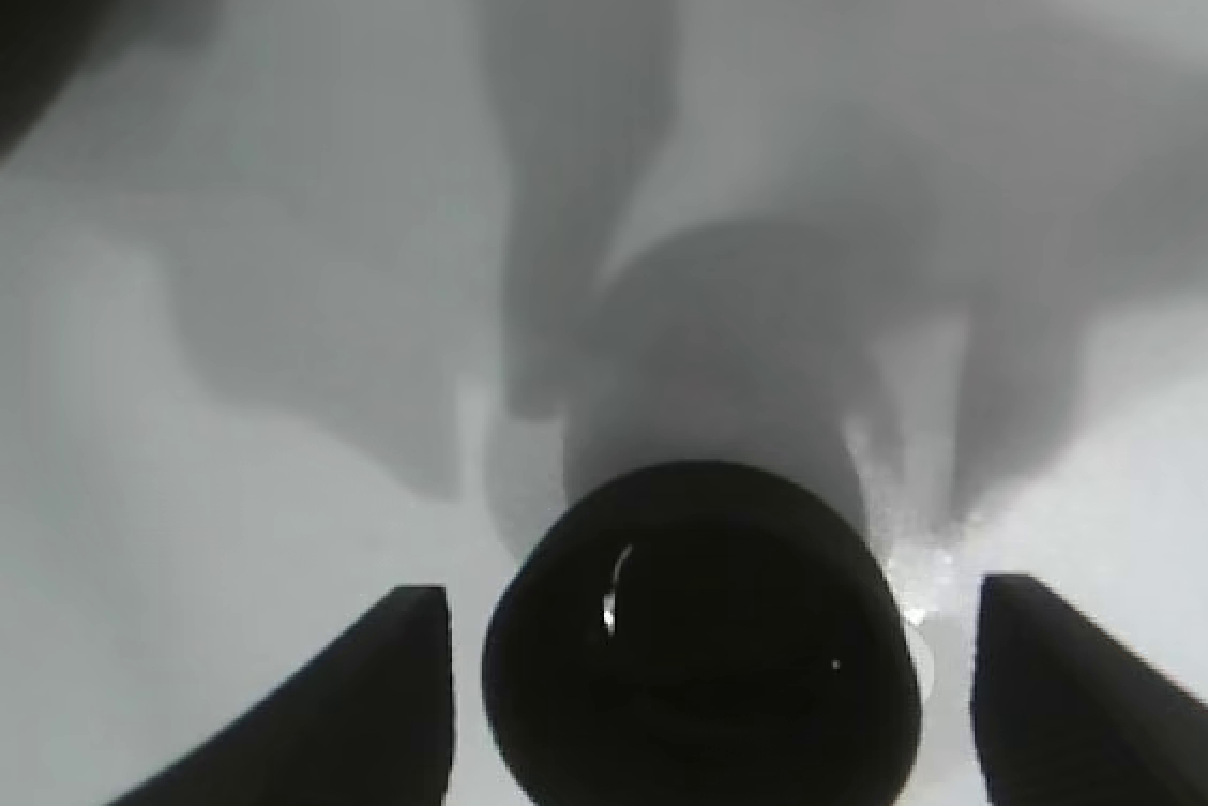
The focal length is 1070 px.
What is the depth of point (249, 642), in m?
0.169
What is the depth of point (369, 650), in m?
0.099
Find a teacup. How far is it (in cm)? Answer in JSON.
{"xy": [703, 706], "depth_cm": 15.4}
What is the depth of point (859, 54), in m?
0.130
